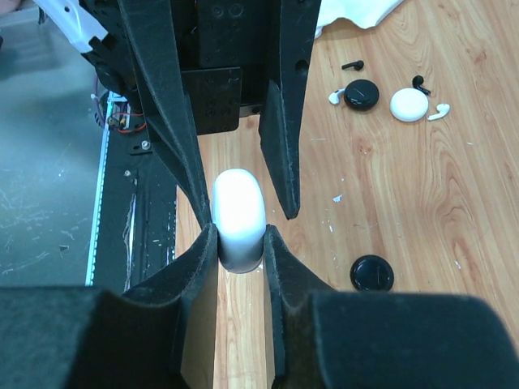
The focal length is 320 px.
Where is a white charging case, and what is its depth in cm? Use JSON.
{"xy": [237, 206], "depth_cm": 13.2}
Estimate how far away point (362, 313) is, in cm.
3.3
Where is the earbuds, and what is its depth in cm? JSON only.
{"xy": [440, 107], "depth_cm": 43.4}
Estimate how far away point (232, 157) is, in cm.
46.6
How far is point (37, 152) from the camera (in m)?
0.52
